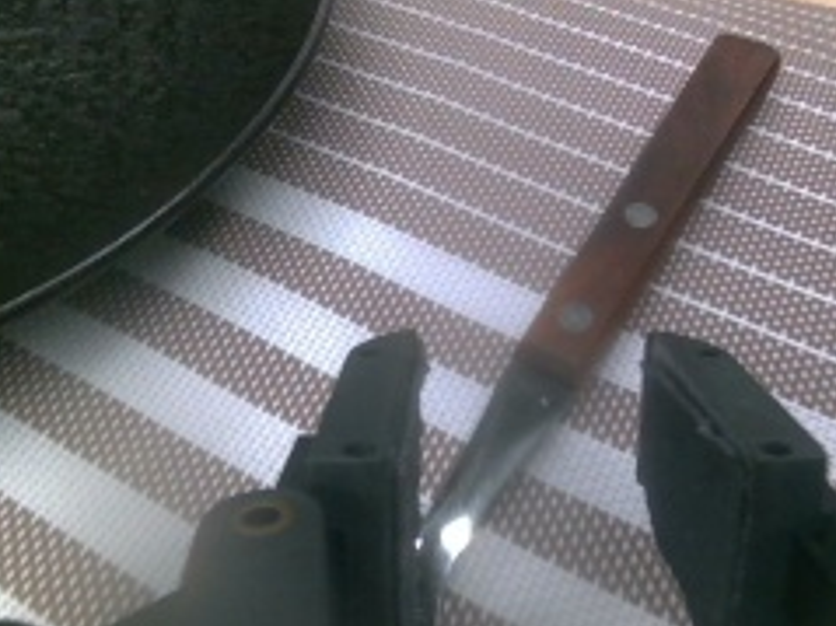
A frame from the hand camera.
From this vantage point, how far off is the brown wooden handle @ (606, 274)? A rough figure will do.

14 cm.

